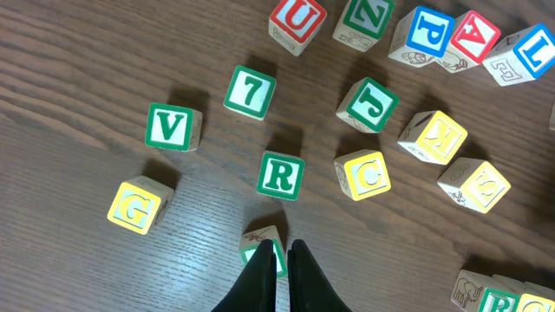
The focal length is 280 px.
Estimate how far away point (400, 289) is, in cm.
24.4
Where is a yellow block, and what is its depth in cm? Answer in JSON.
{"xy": [365, 168], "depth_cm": 20.2}
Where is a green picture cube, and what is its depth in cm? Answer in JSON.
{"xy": [174, 124], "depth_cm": 19.3}
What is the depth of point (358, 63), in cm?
22.7
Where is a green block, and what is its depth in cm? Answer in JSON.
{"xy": [376, 17], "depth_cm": 19.6}
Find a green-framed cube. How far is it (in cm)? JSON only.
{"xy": [251, 89], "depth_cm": 19.4}
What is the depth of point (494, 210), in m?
0.243
